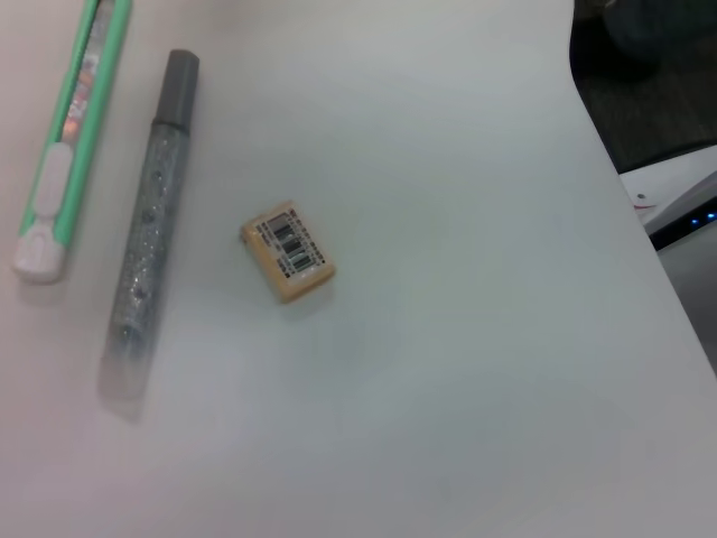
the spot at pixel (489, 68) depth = 30cm.
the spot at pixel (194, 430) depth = 23cm.
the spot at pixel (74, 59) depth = 26cm.
